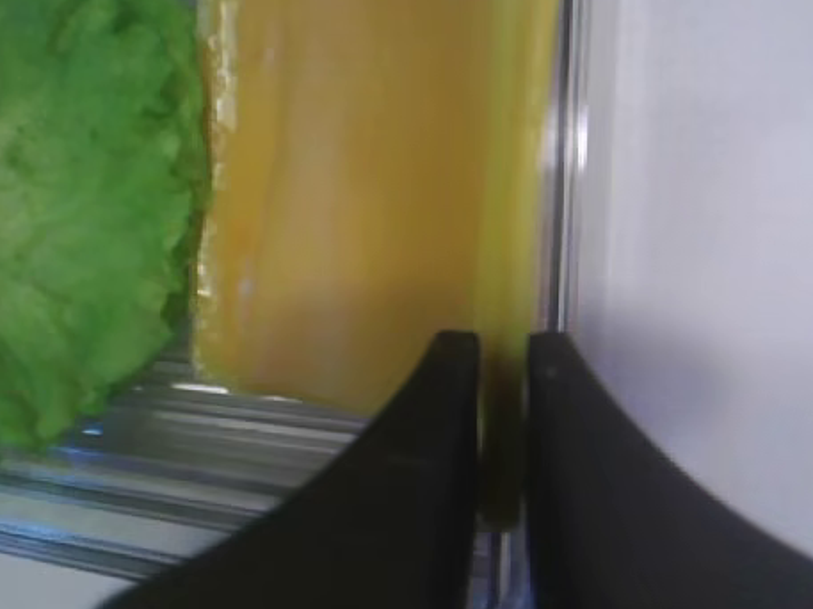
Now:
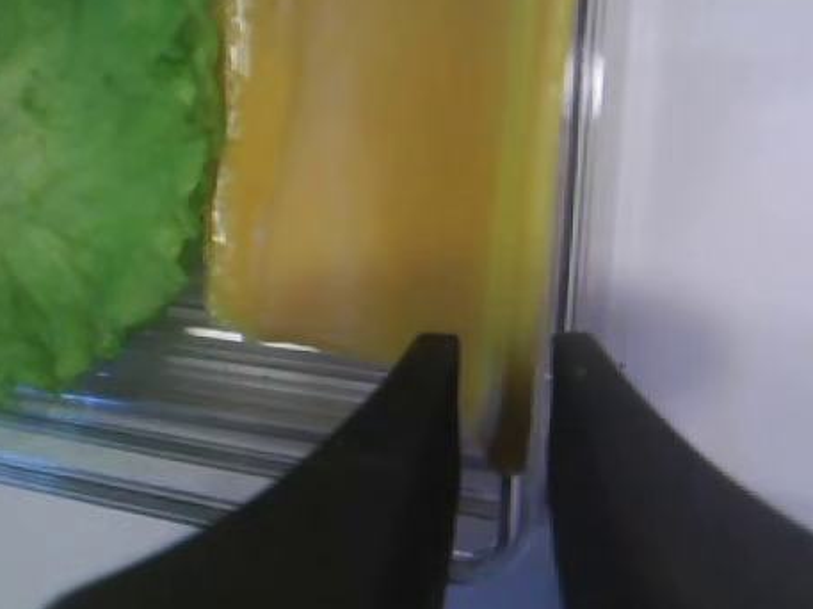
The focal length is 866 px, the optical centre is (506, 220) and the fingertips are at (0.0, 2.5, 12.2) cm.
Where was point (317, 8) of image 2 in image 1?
[302, 60]
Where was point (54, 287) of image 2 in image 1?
[37, 344]
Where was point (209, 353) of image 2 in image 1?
[194, 408]
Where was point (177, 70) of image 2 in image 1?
[162, 123]
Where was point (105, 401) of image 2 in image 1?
[89, 455]
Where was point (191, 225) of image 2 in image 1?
[175, 278]
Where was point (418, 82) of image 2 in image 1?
[403, 135]
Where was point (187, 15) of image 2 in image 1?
[173, 69]
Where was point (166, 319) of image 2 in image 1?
[151, 375]
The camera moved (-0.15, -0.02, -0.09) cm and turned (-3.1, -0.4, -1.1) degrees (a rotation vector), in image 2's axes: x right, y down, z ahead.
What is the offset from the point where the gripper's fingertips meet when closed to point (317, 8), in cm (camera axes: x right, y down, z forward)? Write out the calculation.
In image 1: (302, 60)
Lens distortion: small
With the camera's turn undone = (302, 60) rotated by (3.1, 0.4, 1.1) degrees = (310, 7)
Shift in x = 310 - 317 = -7 px, too small to triangulate
Depth ≈ 17.5 cm
Right of the camera = (x - centre x) * depth / focal length = (317 - 506) * 17.5 / 866 = -3.8 cm
Down from the camera = (y - centre y) * depth / focal length = (8 - 220) * 17.5 / 866 = -4.3 cm
From the fingertips = (right, down, depth) - fingertips = (-3.8, -4.3, 17.5) - (0.0, 2.5, 12.2) = (-3.8, -6.8, 5.3) cm
Between the fingers? no
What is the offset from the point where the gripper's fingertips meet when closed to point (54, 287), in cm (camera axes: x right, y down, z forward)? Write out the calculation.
In image 1: (37, 344)
Lens distortion: small
With the camera's turn undone = (37, 344) rotated by (3.1, 0.4, 1.1) degrees = (46, 287)
Shift in x = 46 - 54 = -8 px, too small to triangulate
Depth ≈ 19.1 cm
Right of the camera = (x - centre x) * depth / focal length = (54 - 506) * 19.1 / 866 = -10.0 cm
Down from the camera = (y - centre y) * depth / focal length = (287 - 220) * 19.1 / 866 = 1.5 cm
From the fingertips = (right, down, depth) - fingertips = (-10.0, 1.5, 19.1) - (0.0, 2.5, 12.2) = (-10.0, -1.0, 6.9) cm
Between the fingers? no
